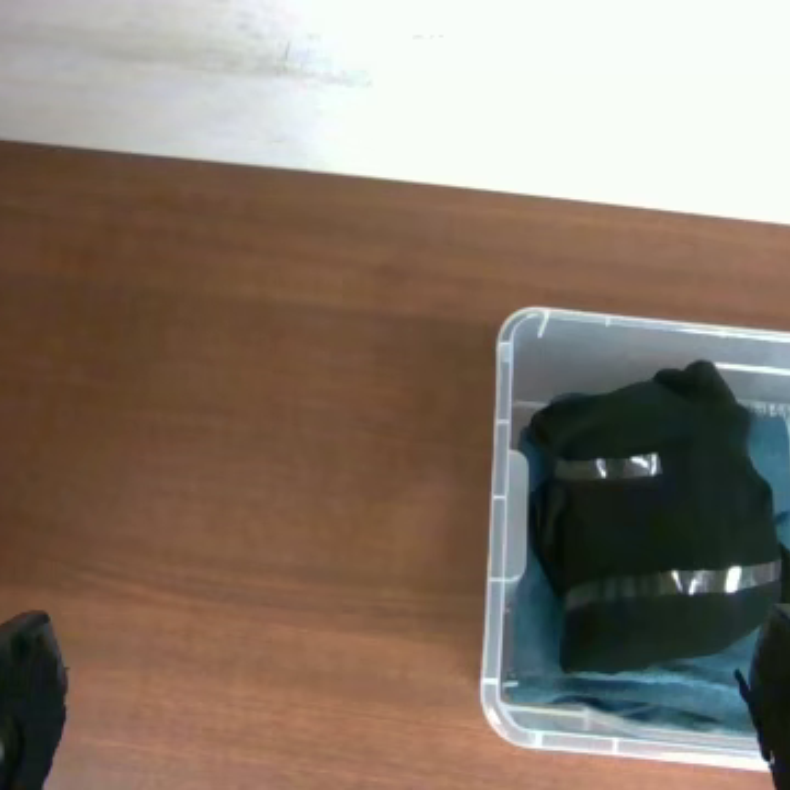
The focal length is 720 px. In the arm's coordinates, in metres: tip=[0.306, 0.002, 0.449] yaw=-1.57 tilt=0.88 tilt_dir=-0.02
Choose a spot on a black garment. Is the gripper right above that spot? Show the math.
Black garment: pixel (683, 518)
Where the gripper would land: (392, 704)
Error right in the image ≈ 0.179 m
Error up in the image ≈ 0.108 m
Image right, in the arm's axes = (cos(yaw), sin(yaw)) = (cos(-1.57), sin(-1.57)) = (0.001, -1.000)
Image up, in the arm's axes = (-sin(yaw), cos(yaw)) = (1.000, 0.001)
Move = error right × image right + error up × image up = 0.179 × (0.001, -1.000) + 0.108 × (1.000, 0.001) = (0.108, -0.179) m
New position = tip + move = (0.306, 0.002) + (0.108, -0.179) = (0.414, -0.177) m
Length of the move = √(0.108² + (-0.179)²) = 0.209 m
Lined up (within 0.02 m)? 0.209 ≥ 0.02, so no
